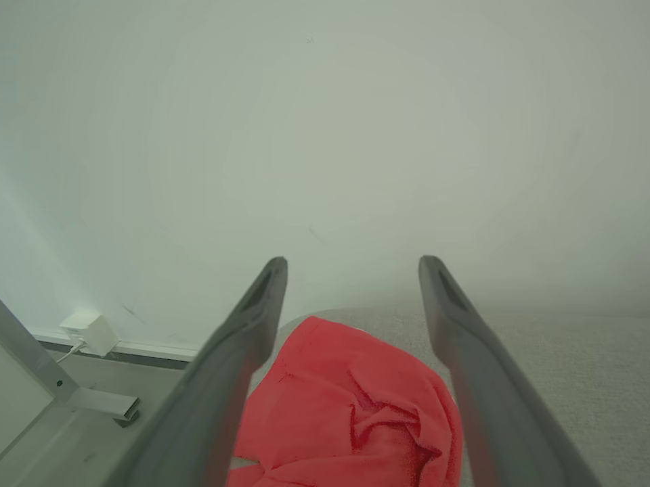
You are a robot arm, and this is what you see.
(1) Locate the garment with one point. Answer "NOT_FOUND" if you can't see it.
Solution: (x=349, y=406)
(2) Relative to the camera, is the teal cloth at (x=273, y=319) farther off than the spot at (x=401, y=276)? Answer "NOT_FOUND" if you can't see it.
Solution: NOT_FOUND
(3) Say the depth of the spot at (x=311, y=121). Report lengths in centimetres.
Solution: 39.6
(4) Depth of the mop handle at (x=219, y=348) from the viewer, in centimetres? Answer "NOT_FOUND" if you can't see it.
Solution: NOT_FOUND
